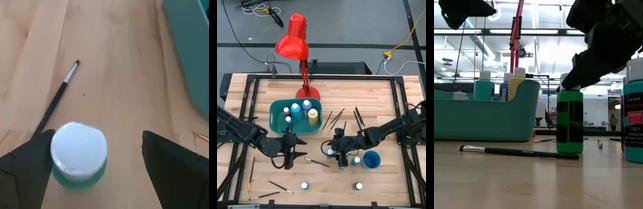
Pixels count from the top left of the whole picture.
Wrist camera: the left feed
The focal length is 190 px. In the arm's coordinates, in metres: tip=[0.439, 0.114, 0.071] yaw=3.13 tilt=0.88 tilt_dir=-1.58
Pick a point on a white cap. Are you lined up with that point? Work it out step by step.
White cap: at (78, 152)
Going straight down, the gripper lands at: (101, 137)
Error right in the image: about -0.013 m
Error up in the image: about -0.014 m
Image right, in the arm's axes = (cos(yaw), sin(yaw)) = (cos(3.13), sin(3.13)) = (-1.000, 0.012)
Image up, in the arm's axes = (-sin(yaw), cos(yaw)) = (-0.012, -1.000)
Move = error right * image right + error up * image up = -0.013 * (-1.000, 0.012) + (-0.014) * (-0.012, -1.000) = (0.013, 0.014) m
Goal = tip + move = (0.439, 0.114) + (0.013, 0.014) = (0.452, 0.128) m
Length of the move = sqrt(0.013^2 + 0.014^2) = 0.019 m
Lined up (within 0.02 m)? 0.019 < 0.02, so yes
